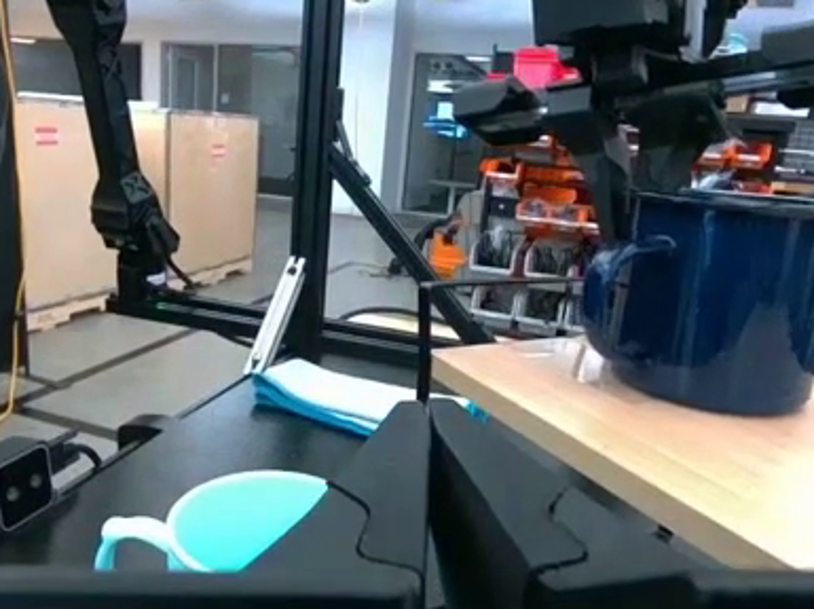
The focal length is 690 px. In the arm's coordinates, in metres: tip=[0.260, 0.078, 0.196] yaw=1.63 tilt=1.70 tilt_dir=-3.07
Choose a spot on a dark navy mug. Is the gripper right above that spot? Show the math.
Dark navy mug: pixel (726, 297)
Going straight down, the gripper lands: below the picture
Gap right in the picture ~ 0.145 m
Gap up in the picture ~ 0.178 m
Picture right, in the arm's axes = (cos(yaw), sin(yaw)) = (cos(1.63), sin(1.63)) = (-0.059, 0.998)
Picture up, in the arm's axes = (-sin(yaw), cos(yaw)) = (-0.998, -0.059)
Move = gap right * picture right + gap up * picture up = 0.145 * (-0.059, 0.998) + 0.178 * (-0.998, -0.059) = (-0.186, 0.134) m
New position = tip + move = (0.260, 0.078) + (-0.186, 0.134) = (0.074, 0.212) m
Distance to move = sqrt((-0.186)**2 + 0.134**2) = 0.229 m
Lined up (within 0.02 m)? 0.229 >= 0.02, so no
